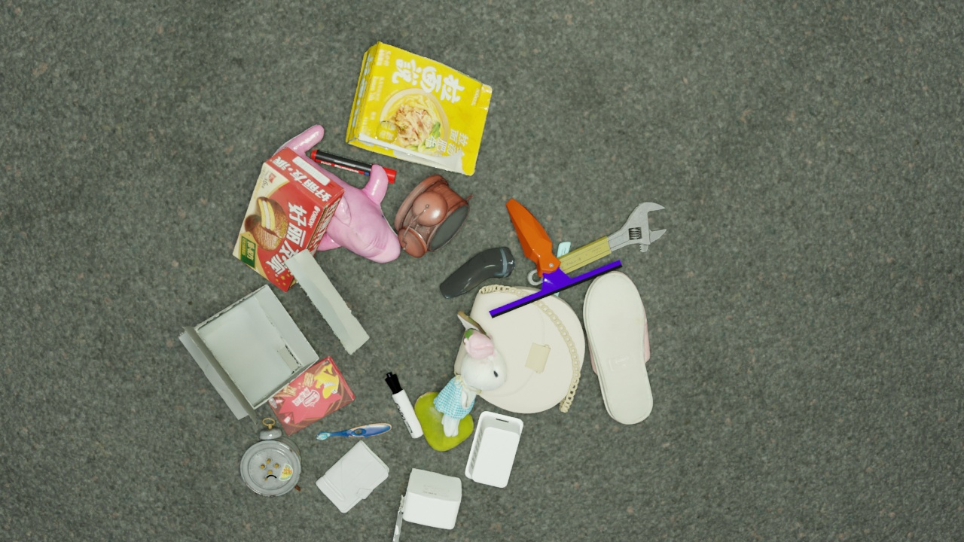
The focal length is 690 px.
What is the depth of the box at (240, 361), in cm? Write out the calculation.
Opposite edges: (185, 327), (254, 422)
Actual size ≈ 17.7 cm
Size in the image = √((254 − 185)² + (422 − 327)²) = 117 px
Depth = focal length × actual size / size in the image = 690 × 17.7 / 117 = 104.4 cm
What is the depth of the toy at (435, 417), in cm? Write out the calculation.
Opposite edges: (415, 402), (467, 438)
Actual size ≈ 11.2 cm
Size in the image = √((467 − 415)² + (438 − 402)²) = 63 px
Depth = focal length × actual size / size in the image = 690 × 11.2 / 63 = 122.7 cm
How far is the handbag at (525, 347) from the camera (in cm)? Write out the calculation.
Opposite edges: (525, 286), (525, 413)
Actual size ≈ 22.1 cm
Size in the image = 413 − 286 = 127 px
Depth = focal length × actual size / size in the image = 690 × 22.1 / 127 = 120.1 cm
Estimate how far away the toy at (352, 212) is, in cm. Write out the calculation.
Opposite edges: (321, 125), (376, 262)
Actual size ≈ 24.2 cm
Size in the image = √((376 − 321)² + (262 − 125)²) = 148 px
Depth = focal length × actual size / size in the image = 690 × 24.2 / 148 = 112.8 cm
